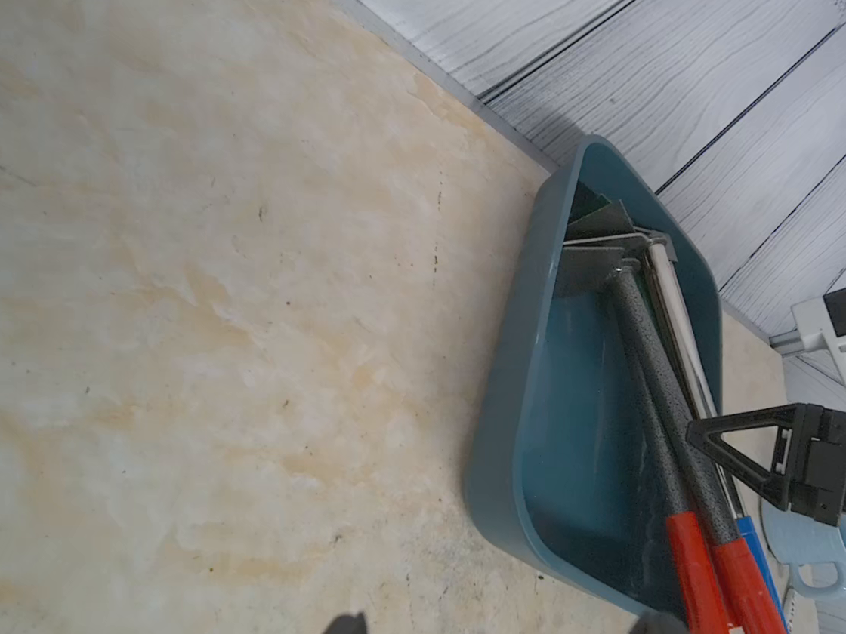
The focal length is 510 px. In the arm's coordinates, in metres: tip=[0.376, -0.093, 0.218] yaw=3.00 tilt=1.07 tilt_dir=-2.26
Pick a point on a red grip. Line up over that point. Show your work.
Red grip: pixel (737, 567)
Spot straight below the gripper: (192, 590)
Gap right in the image ~ 0.317 m
Gap up in the image ~ 0.006 m
Image right, in the arm's axes = (cos(yaw), sin(yaw)) = (cos(3.00), sin(3.00)) = (-0.990, 0.141)
Image up, in the arm's axes = (-sin(yaw), cos(yaw)) = (-0.141, -0.990)
Move = gap right * image right + gap up * image up = 0.317 * (-0.990, 0.141) + 0.006 * (-0.141, -0.990) = (-0.315, 0.039) m
New position = tip + move = (0.376, -0.093) + (-0.315, 0.039) = (0.061, -0.054) m
Distance to move = sqrt((-0.315)**2 + 0.039**2) = 0.317 m
Lined up to begin with (within 0.02 m)? 0.317 >= 0.02, so no
